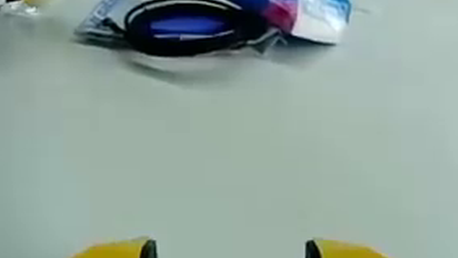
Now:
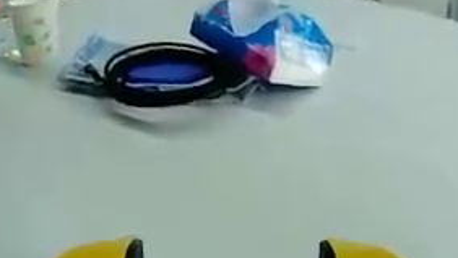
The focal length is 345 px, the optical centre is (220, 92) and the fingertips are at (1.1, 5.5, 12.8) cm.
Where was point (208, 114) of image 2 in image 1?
[228, 65]
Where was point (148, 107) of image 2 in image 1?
[168, 57]
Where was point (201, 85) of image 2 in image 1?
[222, 35]
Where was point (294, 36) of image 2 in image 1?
out of view
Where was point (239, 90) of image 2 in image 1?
[260, 42]
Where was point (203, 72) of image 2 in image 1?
[224, 25]
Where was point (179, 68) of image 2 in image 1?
[199, 21]
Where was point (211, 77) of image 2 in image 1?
[232, 29]
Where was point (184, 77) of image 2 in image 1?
[204, 28]
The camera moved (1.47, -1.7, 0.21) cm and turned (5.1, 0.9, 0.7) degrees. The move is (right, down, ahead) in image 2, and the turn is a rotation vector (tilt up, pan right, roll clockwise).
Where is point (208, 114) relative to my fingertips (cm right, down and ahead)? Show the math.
Same point in image 1: (228, 65)
Lens distortion: small
With the camera's turn undone = (228, 65) rotated by (-5.1, -0.9, -0.7) degrees = (222, 96)
Parallax in y = 96 - 114 = -18 px
Pixels from centre = 96 - 92 = 4 px
Depth = (focal length · move down - pixels from centre · move ahead) / parallax = (345 · (-1.7) - 4 · 0.21) / (-18) = (-586.5 - 0.84) / (-18) = -587.34 / (-18) = 32.6 cm
Right of the camera = (x - centre x) · depth / focal length = (208 - 220) · 32.6 / 345 = -1.1 cm
Down from the camera = (y - centre y) · depth / focal length = (114 - 92) · 32.6 / 345 = 2.1 cm
Offset = (right, down, depth) - fingertips = (-1.1, 2.1, 32.6) - (1.1, 5.5, 12.8) = (-2.2, -3.4, 19.8) cm
Between the fingers? no
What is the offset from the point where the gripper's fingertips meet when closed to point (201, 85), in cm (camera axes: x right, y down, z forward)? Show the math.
Same point in image 1: (222, 35)
Lens distortion: small
With the camera's turn undone = (222, 35) rotated by (-5.1, -0.9, -0.7) degrees = (216, 66)
Parallax in y = 66 - 85 = -19 px
Pixels from centre = 66 - 92 = -26 px
Depth = (focal length · move down - pixels from centre · move ahead) / parallax = (345 · (-1.7) - (-26) · 0.21) / (-19) = (-586.5 - (-5.46)) / (-19) = -581.04 / (-19) = 30.6 cm
Right of the camera = (x - centre x) · depth / focal length = (201 - 220) · 30.6 / 345 = -1.7 cm
Down from the camera = (y - centre y) · depth / focal length = (85 - 92) · 30.6 / 345 = -0.6 cm
Offset = (right, down, depth) - fingertips = (-1.7, -0.6, 30.6) - (1.1, 5.5, 12.8) = (-2.8, -6.1, 17.8) cm
Between the fingers? no
